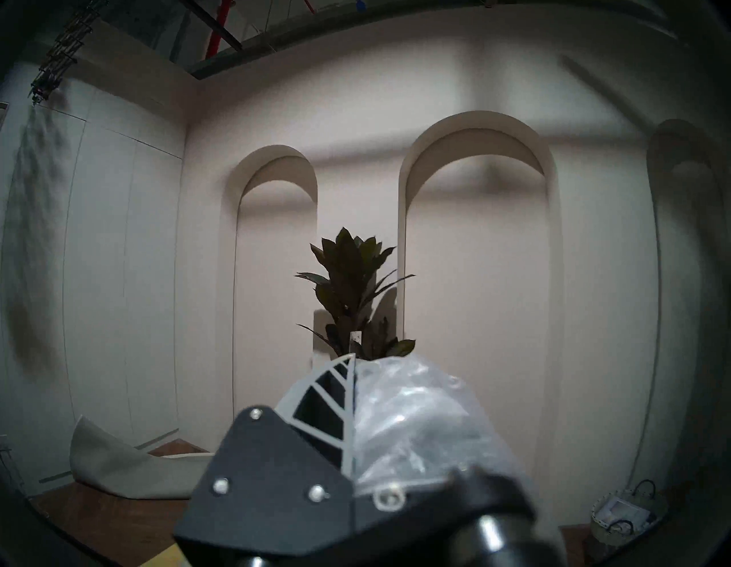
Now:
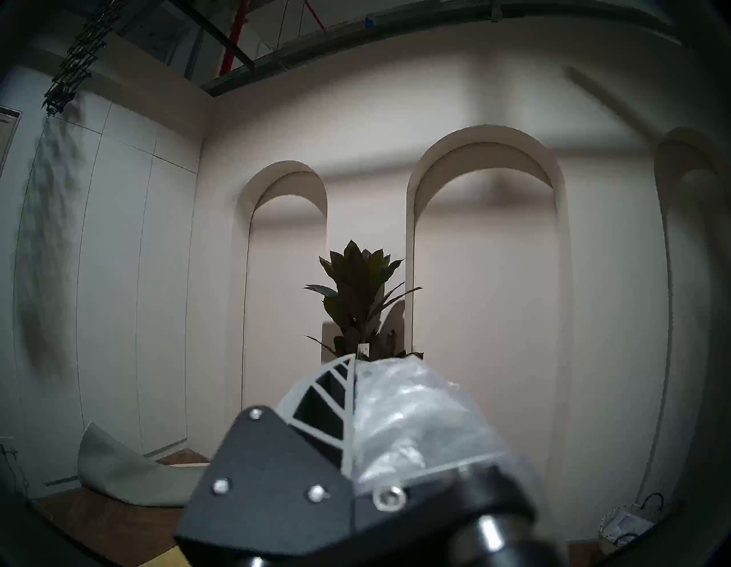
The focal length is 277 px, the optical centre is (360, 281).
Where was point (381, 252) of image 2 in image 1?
[373, 239]
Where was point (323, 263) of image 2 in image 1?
[314, 250]
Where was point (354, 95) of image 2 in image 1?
[345, 78]
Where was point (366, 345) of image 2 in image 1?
[358, 333]
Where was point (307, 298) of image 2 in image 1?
[298, 286]
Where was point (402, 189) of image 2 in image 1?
[394, 175]
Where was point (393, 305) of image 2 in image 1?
[385, 292]
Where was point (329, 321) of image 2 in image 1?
[321, 309]
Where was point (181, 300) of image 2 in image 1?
[168, 289]
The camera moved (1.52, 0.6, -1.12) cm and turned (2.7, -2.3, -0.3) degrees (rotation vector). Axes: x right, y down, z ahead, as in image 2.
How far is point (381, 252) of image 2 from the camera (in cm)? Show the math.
In image 1: (373, 239)
Lens distortion: small
Without the rotation = (373, 239) rotated by (-2.7, 2.3, 0.3) degrees = (384, 252)
Shift in x = 384 - 381 = 3 px, too small to triangulate
Estimated depth: about 121.7 cm
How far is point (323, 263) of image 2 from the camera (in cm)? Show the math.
In image 1: (314, 250)
Lens distortion: small
Without the rotation = (314, 250) rotated by (-2.7, 2.3, 0.3) degrees = (326, 263)
Shift in x = 326 - 323 = 3 px, too small to triangulate
Estimated depth: about 131.9 cm
